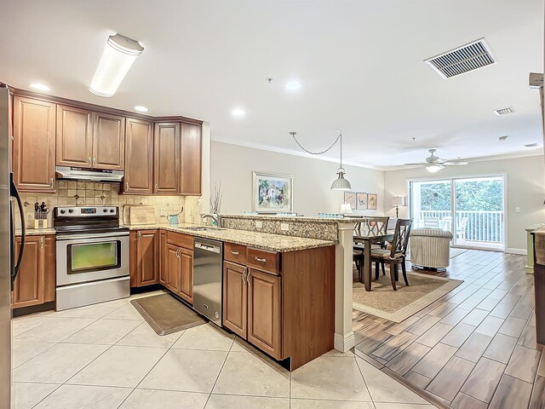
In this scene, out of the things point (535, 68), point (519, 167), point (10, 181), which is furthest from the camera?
point (519, 167)

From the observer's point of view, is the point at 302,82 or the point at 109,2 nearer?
the point at 109,2

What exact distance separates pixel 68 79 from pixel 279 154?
424 centimetres

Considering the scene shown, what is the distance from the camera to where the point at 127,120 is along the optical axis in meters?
3.81

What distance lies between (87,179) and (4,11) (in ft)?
6.43

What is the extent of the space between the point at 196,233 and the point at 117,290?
4.77ft

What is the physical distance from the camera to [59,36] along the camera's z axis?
2.12 meters

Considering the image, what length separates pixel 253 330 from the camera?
2189 millimetres

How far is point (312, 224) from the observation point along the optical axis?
2.48m

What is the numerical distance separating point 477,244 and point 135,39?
8.97 meters

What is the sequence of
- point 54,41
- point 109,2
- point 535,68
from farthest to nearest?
point 535,68 → point 54,41 → point 109,2

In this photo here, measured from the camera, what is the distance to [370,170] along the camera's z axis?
9172mm

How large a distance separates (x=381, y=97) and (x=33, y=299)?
4507 mm

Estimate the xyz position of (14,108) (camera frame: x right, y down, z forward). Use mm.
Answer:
(-2868, -1063, 3082)

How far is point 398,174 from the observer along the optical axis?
30.5 ft

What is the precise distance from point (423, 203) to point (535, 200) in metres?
2.60

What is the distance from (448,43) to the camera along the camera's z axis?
7.30 ft

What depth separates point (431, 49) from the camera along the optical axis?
2.31m

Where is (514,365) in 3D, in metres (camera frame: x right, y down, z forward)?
(1.80, 1.19, 2.06)

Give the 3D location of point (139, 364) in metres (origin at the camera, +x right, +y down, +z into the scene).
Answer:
(-1.00, 1.19, 2.08)

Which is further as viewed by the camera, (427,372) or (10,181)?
(427,372)

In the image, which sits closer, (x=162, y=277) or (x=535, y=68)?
(x=535, y=68)

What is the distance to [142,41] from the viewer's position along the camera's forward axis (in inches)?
85.7
